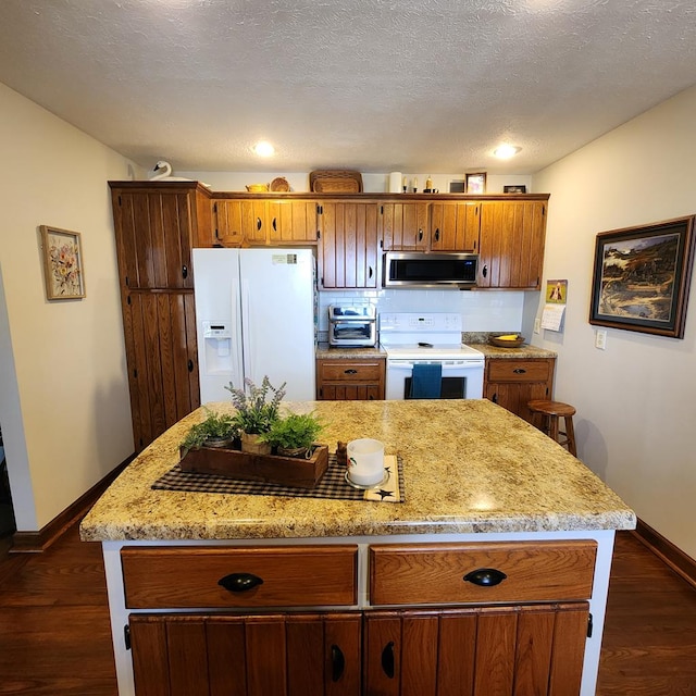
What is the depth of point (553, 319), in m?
3.104
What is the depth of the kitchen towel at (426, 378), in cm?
303.9
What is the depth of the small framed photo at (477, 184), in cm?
328.3
